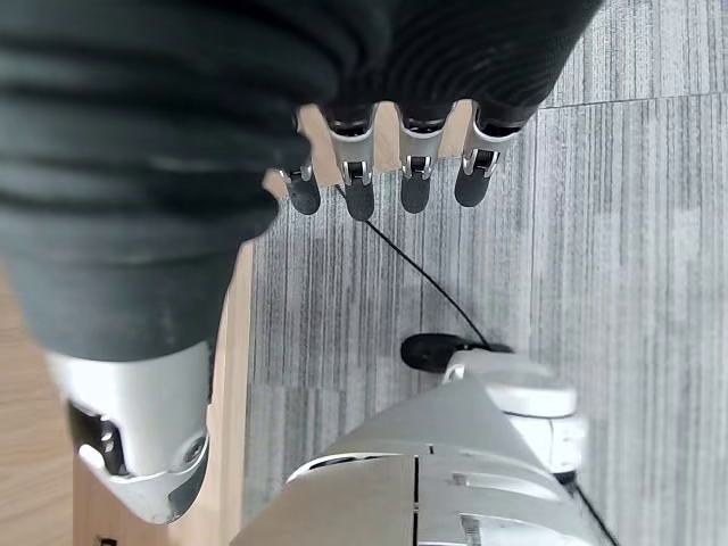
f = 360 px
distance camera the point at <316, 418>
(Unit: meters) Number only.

0.662

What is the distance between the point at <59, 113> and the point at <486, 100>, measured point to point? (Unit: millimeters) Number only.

85

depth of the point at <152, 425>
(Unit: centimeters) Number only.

7.5

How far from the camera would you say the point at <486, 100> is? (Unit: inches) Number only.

3.4

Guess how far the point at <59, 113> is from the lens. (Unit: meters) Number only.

0.039

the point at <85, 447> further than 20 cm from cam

No.

